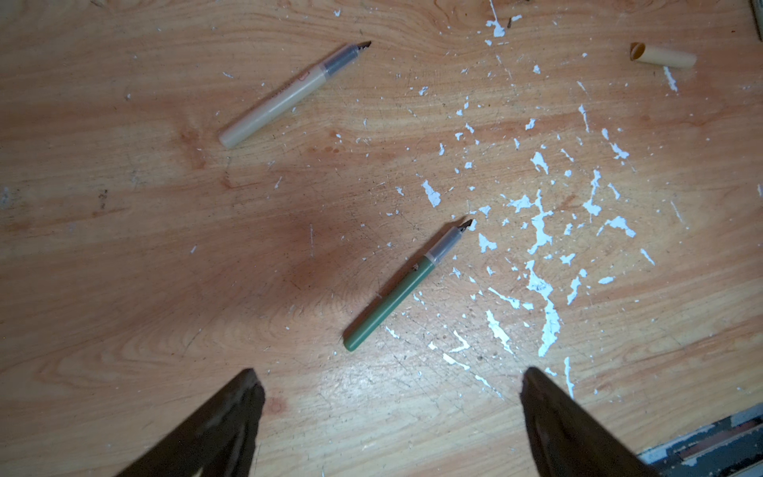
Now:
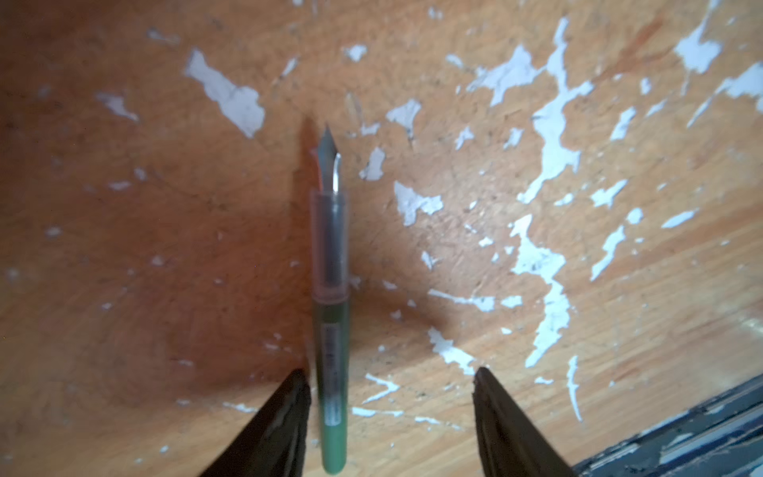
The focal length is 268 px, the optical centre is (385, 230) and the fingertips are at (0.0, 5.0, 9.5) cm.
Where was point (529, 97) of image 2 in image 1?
[529, 212]
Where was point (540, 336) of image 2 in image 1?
[545, 334]
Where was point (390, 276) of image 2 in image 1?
[473, 275]
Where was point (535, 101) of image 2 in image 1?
[531, 213]
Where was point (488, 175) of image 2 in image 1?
[515, 238]
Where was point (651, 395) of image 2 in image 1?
[628, 415]
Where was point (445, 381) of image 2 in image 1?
[494, 351]
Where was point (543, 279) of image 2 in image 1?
[543, 297]
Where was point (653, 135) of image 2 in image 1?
[582, 236]
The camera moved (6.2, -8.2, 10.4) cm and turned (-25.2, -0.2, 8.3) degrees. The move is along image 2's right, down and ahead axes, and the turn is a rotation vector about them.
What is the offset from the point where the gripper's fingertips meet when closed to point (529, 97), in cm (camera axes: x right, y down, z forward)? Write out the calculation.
Same point in image 1: (529, 212)
Lens distortion: small, but non-square pixels can throw off triangulation
Depth ≈ 7.9 cm
Right of the camera ≈ 4.2 cm
Down from the camera ≈ -3.7 cm
From the fingertips = (right, down, depth) - fingertips = (4.2, -3.7, 7.9) - (0.0, 5.0, 9.5) = (4.2, -8.7, -1.6) cm
Between the fingers? no
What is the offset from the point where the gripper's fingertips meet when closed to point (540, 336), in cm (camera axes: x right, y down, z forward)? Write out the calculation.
Same point in image 1: (545, 334)
Lens distortion: small
With the camera's turn undone = (545, 334) rotated by (25.2, 0.2, -8.3) degrees = (543, 189)
Shift in y = 189 - 336 = -147 px
Pixels from centre = 189 - 230 = -41 px
Depth = (focal length · move down - pixels from centre · move ahead) / shift = (268 · (-8.2) - (-41) · 10.4) / (-147) = (-2197.6 - (-426.4)) / (-147) = -1771.2 / (-147) = 12.0 cm
Right of the camera ≈ 6.9 cm
Down from the camera ≈ 4.4 cm
From the fingertips = (right, down, depth) - fingertips = (6.9, 4.4, 12.0) - (0.0, 5.0, 9.5) = (6.9, -0.6, 2.5) cm
Between the fingers? no
